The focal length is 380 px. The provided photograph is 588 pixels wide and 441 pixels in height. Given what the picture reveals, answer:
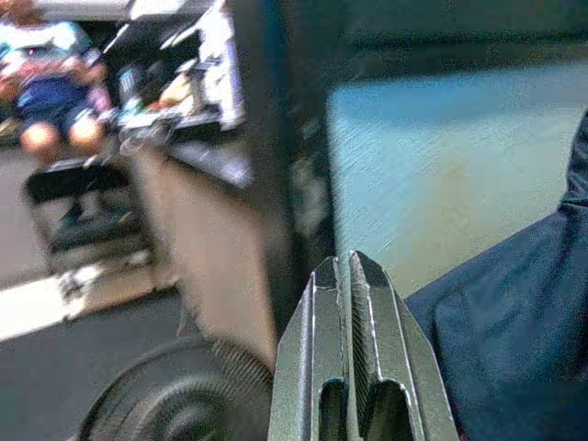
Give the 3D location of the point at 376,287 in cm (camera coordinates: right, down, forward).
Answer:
(1.8, 1.6, 8.9)

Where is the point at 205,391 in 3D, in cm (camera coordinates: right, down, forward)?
(-14.9, 27.6, 59.8)

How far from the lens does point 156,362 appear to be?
571 millimetres

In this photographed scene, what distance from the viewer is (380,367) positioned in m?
0.070

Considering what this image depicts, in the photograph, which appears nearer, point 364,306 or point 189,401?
point 364,306

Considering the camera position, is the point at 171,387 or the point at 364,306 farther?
the point at 171,387

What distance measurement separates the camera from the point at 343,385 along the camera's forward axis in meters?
0.067

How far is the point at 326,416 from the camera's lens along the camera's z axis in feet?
0.215

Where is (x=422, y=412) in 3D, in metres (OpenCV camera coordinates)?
(0.021, 0.032, 0.063)

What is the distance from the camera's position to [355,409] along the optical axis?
0.242ft

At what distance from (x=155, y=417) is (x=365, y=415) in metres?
0.619

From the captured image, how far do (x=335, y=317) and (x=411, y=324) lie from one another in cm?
1.6

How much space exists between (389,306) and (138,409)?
0.617m

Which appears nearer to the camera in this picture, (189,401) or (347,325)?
(347,325)

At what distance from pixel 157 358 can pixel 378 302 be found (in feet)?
1.884

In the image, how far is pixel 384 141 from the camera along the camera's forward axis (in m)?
0.360

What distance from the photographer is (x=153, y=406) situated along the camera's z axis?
57.5 centimetres

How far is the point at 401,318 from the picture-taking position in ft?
0.273

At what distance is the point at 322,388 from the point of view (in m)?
0.065
